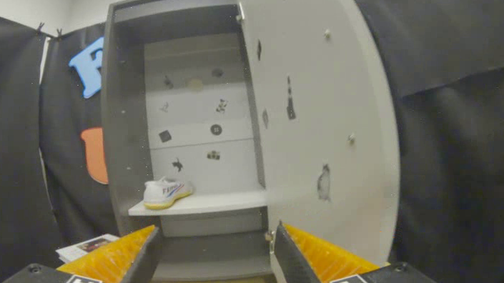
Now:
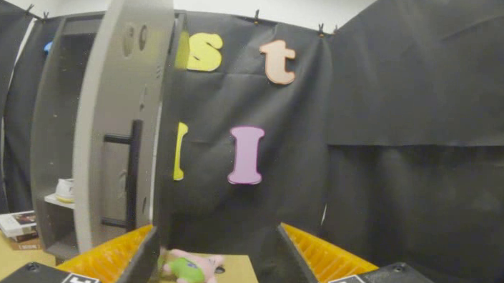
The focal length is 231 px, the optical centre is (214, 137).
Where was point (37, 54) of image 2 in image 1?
[62, 73]
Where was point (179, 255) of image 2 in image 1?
hidden
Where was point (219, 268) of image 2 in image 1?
hidden
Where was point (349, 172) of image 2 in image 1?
[413, 124]
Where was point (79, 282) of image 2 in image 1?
on the gripper
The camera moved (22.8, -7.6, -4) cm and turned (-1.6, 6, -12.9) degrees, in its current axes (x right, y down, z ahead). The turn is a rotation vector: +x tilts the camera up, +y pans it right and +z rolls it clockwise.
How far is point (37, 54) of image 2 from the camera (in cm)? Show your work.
Same point in image 1: (62, 73)
Lens distortion: too large to triangulate
Depth by eye ≈ 96.3 cm
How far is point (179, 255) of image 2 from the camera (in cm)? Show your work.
Same point in image 1: hidden, so can't triangulate
Depth by eye ≈ 71.9 cm
